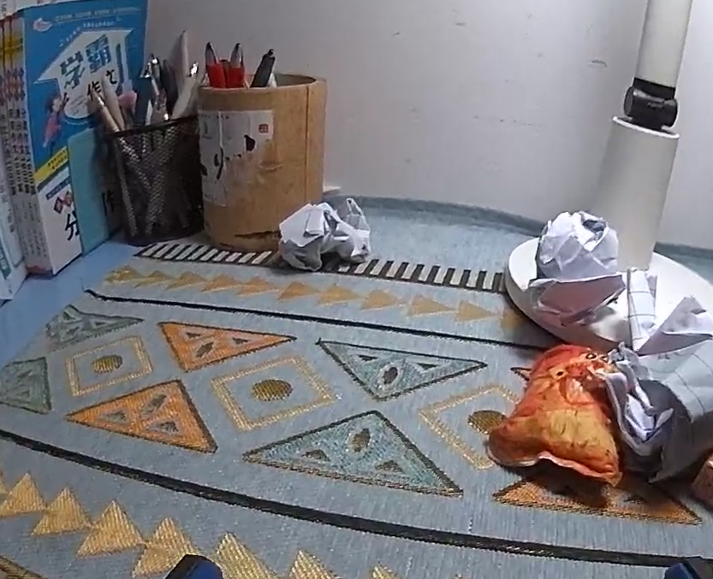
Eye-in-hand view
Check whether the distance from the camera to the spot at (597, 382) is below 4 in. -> No.
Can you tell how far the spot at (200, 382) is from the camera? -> The spot at (200, 382) appears at a camera distance of 247 mm.
